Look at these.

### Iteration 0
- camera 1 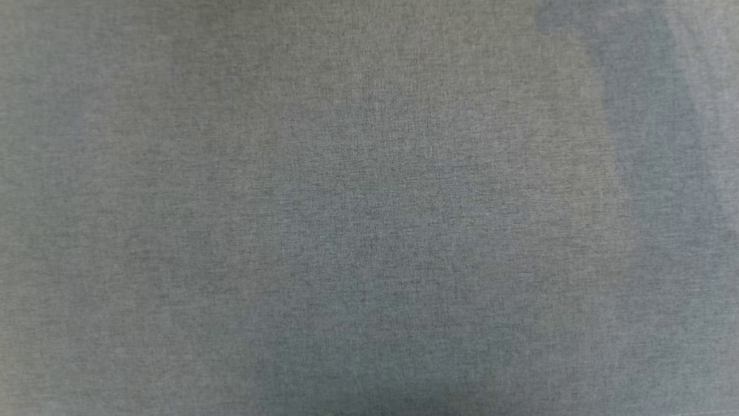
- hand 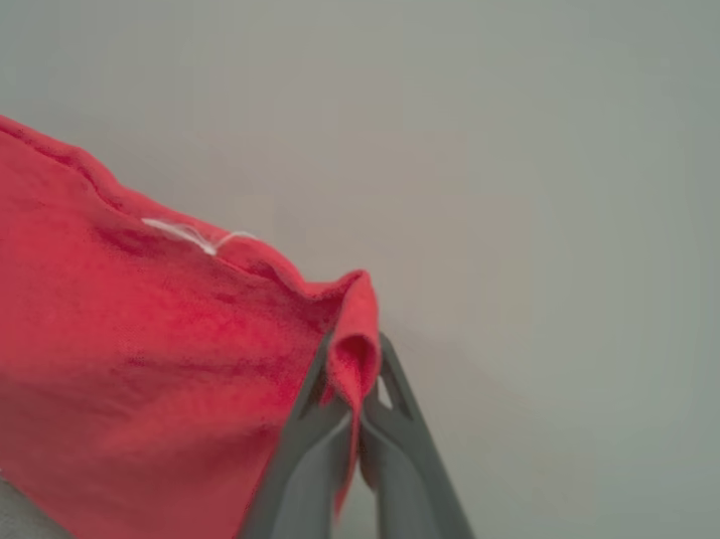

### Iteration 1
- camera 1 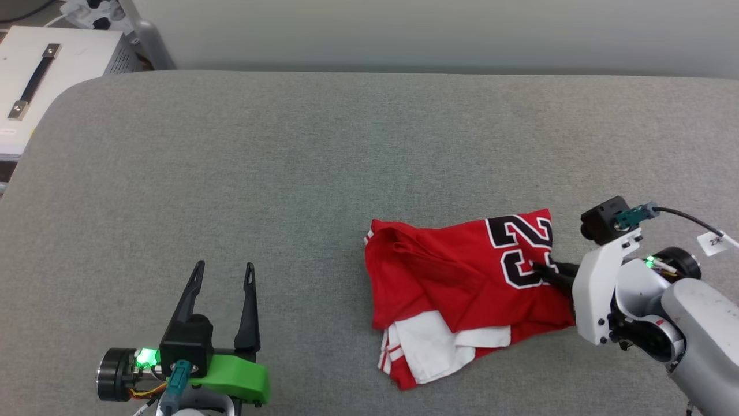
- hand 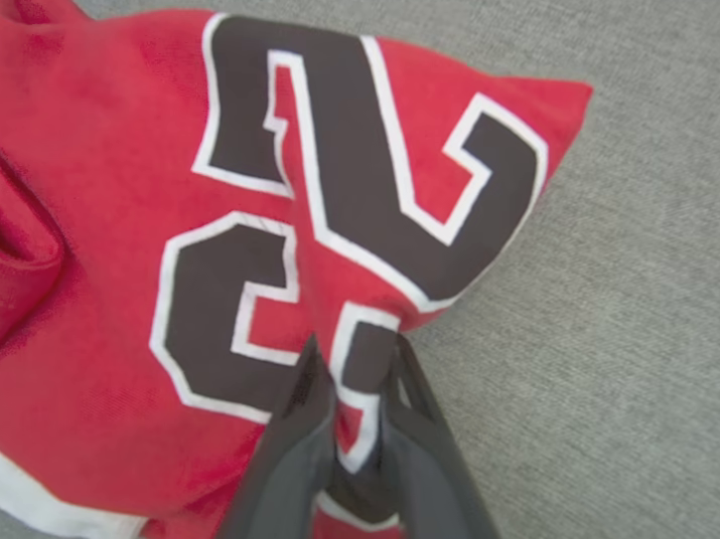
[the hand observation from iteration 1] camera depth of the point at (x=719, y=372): 0.129 metres
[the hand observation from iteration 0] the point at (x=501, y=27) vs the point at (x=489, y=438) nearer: The point at (x=501, y=27)
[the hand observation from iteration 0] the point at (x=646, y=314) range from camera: 0.269 metres
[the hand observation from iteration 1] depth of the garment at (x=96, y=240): 0.114 metres
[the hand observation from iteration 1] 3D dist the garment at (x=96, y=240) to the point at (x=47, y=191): 0.019 metres
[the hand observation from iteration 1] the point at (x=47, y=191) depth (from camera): 0.117 metres
